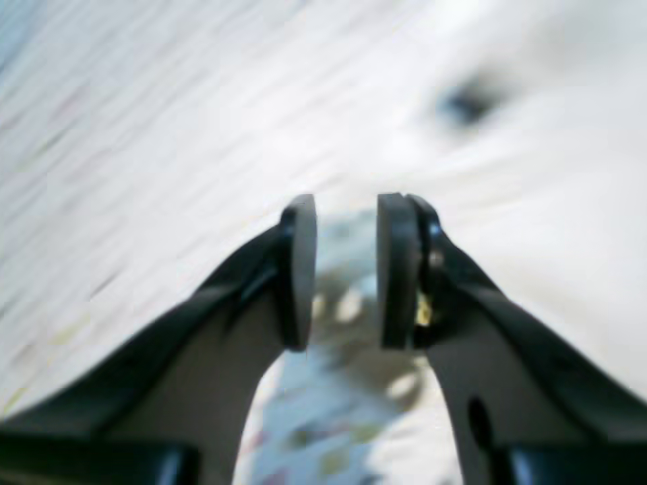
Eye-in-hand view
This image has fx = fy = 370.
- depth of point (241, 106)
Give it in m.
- 0.250 meters
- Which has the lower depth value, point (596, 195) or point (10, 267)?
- point (596, 195)
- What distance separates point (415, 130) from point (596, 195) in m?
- 0.104 meters
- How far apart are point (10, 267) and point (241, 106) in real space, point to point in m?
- 0.199 meters
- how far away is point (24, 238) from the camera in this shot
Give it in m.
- 0.275 meters
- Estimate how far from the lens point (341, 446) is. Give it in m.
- 0.206 meters
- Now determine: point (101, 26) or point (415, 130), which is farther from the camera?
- point (101, 26)
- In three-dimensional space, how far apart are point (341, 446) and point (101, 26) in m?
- 0.348 meters
